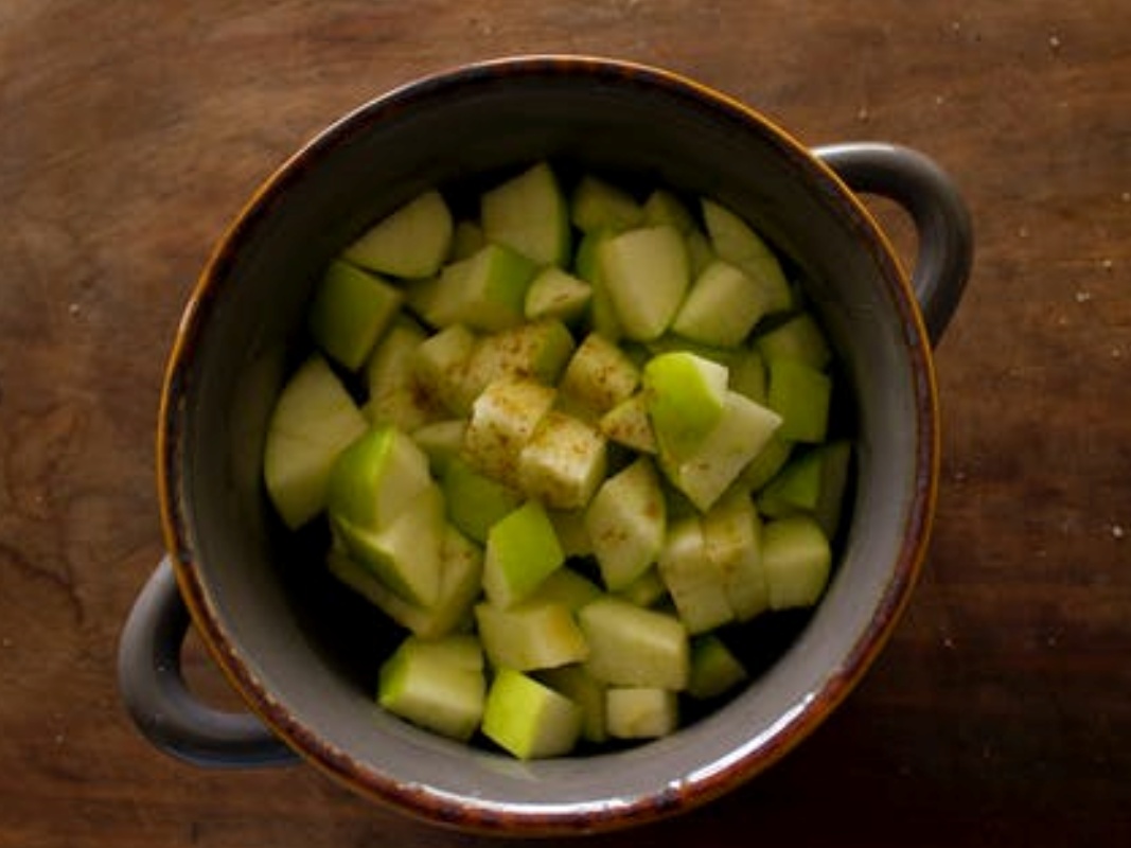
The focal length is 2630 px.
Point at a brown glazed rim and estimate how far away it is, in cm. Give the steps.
Location: (475, 806)
Endpoints: (456, 68), (602, 825)
Size in the image = √((602 - 456)² + (825 - 68)²) = 771 px
Physical size ≈ 15.0 cm
Distance = focal length · physical size / size in the image = 2630 · 15.0 / 771 = 51.2 cm
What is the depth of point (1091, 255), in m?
0.596
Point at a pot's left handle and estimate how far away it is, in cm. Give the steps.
Location: (174, 695)
Endpoints: (131, 611), (233, 766)
Size in the image = √((233 - 131)² + (766 - 611)²) = 186 px
Physical size ≈ 3.7 cm
Distance = focal length · physical size / size in the image = 2630 · 3.7 / 186 = 52.3 cm
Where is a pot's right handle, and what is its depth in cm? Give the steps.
Location: (924, 214)
Endpoints: (871, 143), (960, 298)
Size in the image = √((960 - 871)² + (298 - 143)²) = 179 px
Physical size ≈ 3.7 cm
Distance = focal length · physical size / size in the image = 2630 · 3.7 / 179 = 54.4 cm
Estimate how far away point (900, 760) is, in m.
0.591
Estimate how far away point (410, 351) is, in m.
0.557
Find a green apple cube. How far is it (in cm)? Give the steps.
Location: (306, 440)
Endpoints: (287, 526), (325, 361)
Size in the image = √((325 - 287)² + (526 - 361)²) = 169 px
Physical size ≈ 3.5 cm
Distance = focal length · physical size / size in the image = 2630 · 3.5 / 169 = 54.5 cm
